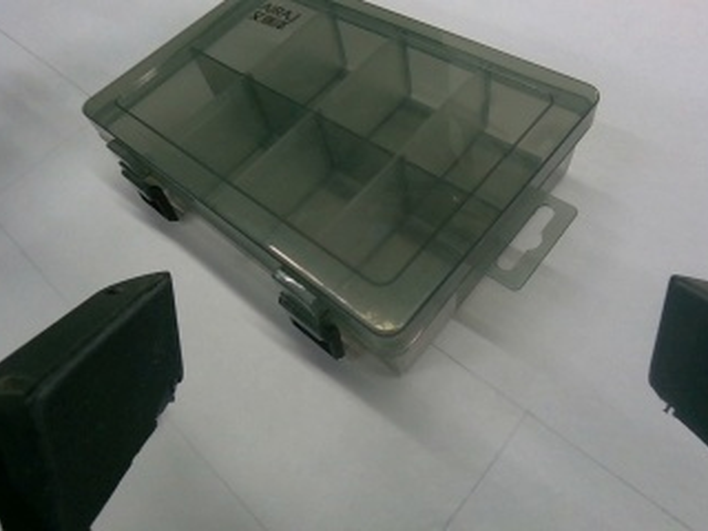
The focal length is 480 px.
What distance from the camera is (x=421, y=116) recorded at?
256 mm

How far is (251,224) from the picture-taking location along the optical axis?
18.2cm

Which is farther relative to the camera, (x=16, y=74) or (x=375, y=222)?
(x=16, y=74)

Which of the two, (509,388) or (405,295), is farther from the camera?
(509,388)

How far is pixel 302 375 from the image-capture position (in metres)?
0.20

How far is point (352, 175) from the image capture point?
0.777 feet

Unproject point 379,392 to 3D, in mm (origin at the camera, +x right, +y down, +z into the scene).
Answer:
(10, 50, 190)

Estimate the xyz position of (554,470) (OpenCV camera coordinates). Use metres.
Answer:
(0.070, 0.072, 0.165)

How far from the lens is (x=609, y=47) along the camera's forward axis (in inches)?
10.18

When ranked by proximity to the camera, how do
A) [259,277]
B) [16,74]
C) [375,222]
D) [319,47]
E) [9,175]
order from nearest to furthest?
[375,222], [259,277], [319,47], [9,175], [16,74]

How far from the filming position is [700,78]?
0.778ft

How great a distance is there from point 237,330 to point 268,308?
0.02m

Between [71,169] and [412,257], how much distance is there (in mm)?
233

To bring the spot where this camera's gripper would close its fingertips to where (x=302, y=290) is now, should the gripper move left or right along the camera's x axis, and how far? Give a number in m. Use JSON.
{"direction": "left", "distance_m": 0.030}

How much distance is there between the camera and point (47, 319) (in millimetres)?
238

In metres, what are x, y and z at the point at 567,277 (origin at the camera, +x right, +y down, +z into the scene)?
(0.090, 0.005, 0.198)

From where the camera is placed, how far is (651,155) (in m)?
0.22

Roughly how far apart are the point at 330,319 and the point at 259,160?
0.08m

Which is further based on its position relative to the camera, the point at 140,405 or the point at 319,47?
the point at 319,47

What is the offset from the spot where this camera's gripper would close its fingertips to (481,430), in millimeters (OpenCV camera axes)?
(35, 55, 64)

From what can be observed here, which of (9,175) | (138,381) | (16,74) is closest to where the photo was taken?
(138,381)

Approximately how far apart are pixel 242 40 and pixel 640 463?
25.7 centimetres

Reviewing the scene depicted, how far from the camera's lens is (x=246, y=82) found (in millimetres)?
238

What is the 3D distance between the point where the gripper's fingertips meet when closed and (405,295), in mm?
43

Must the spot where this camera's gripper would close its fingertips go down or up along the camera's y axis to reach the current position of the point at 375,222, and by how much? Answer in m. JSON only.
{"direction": "up", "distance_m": 0.025}

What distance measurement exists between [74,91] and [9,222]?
4.17 inches

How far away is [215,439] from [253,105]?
0.16 meters
